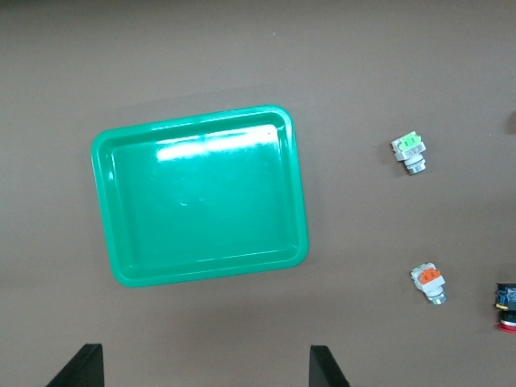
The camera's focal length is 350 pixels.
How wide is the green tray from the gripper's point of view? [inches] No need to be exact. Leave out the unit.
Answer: 13
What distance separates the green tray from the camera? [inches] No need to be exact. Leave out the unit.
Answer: 23
